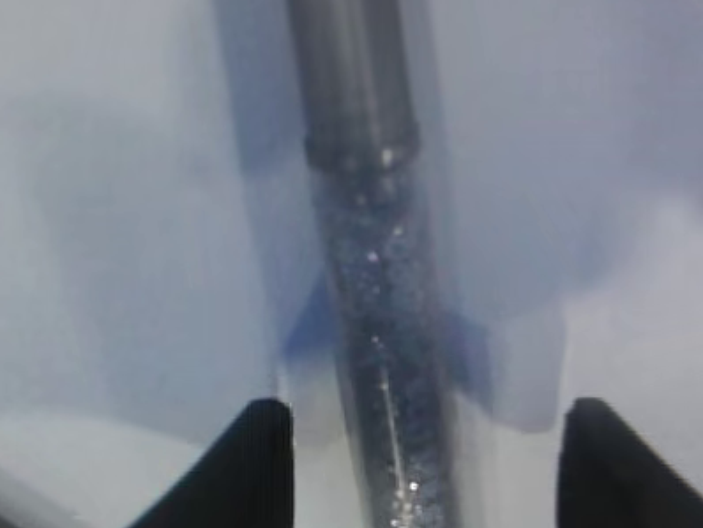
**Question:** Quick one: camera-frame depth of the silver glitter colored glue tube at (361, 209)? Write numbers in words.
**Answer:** ten centimetres

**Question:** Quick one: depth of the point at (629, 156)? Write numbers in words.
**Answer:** eleven centimetres

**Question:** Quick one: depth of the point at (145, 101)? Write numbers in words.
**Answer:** eleven centimetres

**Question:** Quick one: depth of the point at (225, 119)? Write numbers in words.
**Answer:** eleven centimetres

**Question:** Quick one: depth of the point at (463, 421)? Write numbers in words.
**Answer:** thirteen centimetres

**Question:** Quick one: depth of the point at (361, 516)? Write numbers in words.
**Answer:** fourteen centimetres

